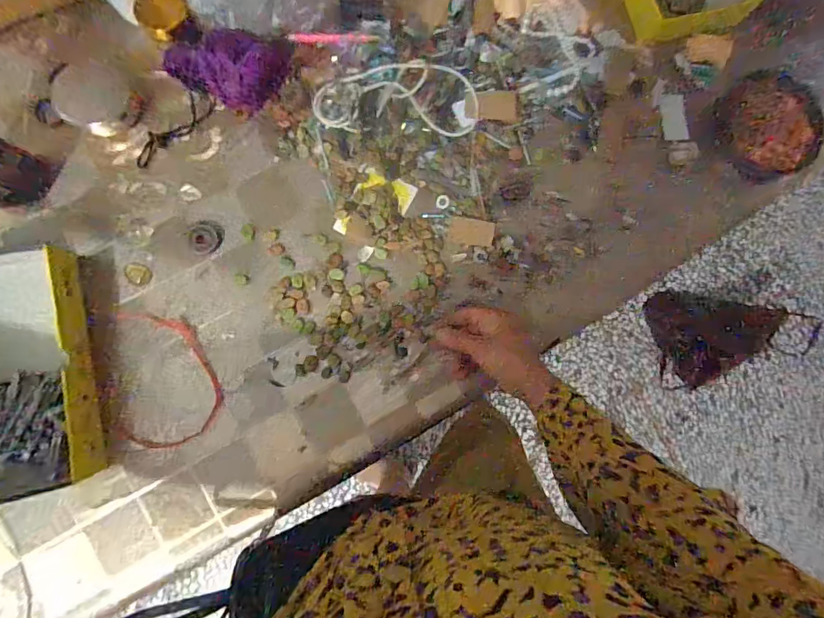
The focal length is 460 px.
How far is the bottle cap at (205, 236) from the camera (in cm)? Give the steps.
Edge pixels: (187, 238), (224, 238)
Real size ≈ 4.0 cm
Size in pixels = 224 - 187 = 37 px
Distance from the camera = focal length × real size / size in pixels = 460 × 4.0 / 37 = 49.7 cm
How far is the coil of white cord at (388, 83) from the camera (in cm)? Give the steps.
Edge pixels: (314, 93), (478, 102)
Real size ≈ 18.4 cm
Size in pixels = √((478 - 314)² + (102 - 93)²) = 164 px
Distance from the camera = focal length × real size / size in pixels = 460 × 18.4 / 164 = 51.6 cm
